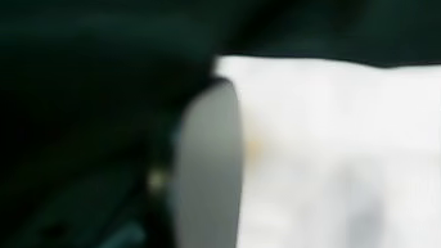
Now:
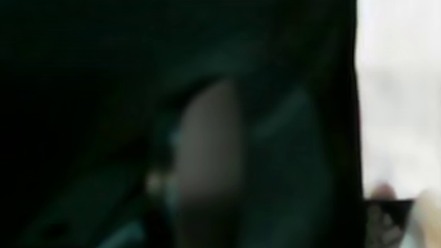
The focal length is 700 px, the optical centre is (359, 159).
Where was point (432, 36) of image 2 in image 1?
[291, 115]
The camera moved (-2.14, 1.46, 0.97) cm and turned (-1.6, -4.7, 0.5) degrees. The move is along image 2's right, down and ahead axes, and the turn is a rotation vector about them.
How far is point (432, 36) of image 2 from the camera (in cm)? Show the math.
Same point in image 1: (291, 115)
Lens distortion: small
Without the rotation = (291, 115) rotated by (1.6, 4.7, -0.5) degrees = (348, 96)
Disparity in x = 348 - 432 = -84 px
Pixels from centre = 348 - 359 = -11 px
Depth = (focal length * move right - pixels from centre * move ahead) / disparity = (700 * (-2.14) - (-11) * 0.97) / (-84) = (-1498 - (-10.67)) / (-84) = -1487.33 / (-84) = 17.7 cm
